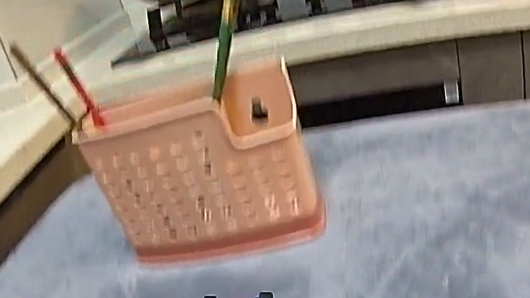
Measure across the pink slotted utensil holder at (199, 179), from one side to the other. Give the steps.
Actual size ≈ 15.7 cm
Opposite edges: (176, 87), (221, 255)
Apparent size = √((221 − 176)² + (255 − 87)²) = 174 px
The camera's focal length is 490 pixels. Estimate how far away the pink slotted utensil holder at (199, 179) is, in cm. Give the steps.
Distance = focal length × actual size / apparent size = 490 × 15.7 / 174 = 44.2 cm
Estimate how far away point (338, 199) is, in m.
0.460
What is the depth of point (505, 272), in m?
0.315
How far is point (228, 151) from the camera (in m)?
0.386
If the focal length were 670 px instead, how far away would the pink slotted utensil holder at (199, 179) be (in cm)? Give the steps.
Distance = focal length × actual size / apparent size = 670 × 15.7 / 174 = 60.5 cm
